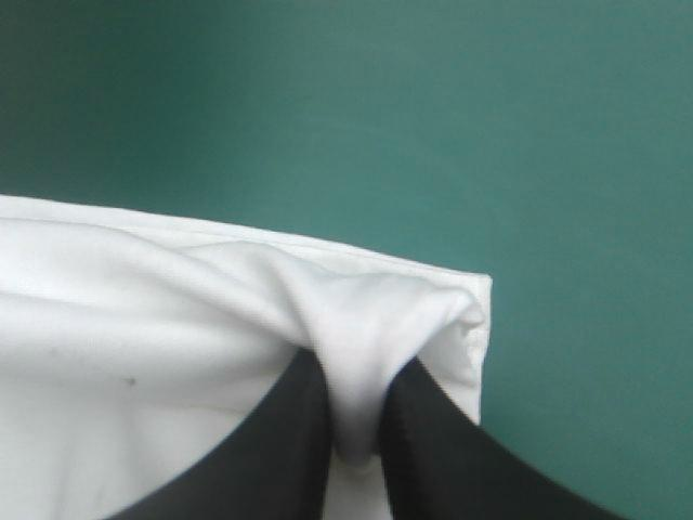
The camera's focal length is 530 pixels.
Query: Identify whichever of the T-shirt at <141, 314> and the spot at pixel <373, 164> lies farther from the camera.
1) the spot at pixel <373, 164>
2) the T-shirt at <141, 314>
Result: 1
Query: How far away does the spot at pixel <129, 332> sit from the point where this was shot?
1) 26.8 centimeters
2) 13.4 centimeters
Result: 2
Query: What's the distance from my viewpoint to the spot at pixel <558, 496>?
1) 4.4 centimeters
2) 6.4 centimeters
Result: 2
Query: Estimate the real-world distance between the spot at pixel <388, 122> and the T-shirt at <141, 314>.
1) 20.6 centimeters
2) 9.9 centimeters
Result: 2
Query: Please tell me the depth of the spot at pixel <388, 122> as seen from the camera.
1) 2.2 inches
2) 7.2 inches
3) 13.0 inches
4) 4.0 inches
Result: 2
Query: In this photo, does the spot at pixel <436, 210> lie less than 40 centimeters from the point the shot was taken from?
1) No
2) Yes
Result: 2
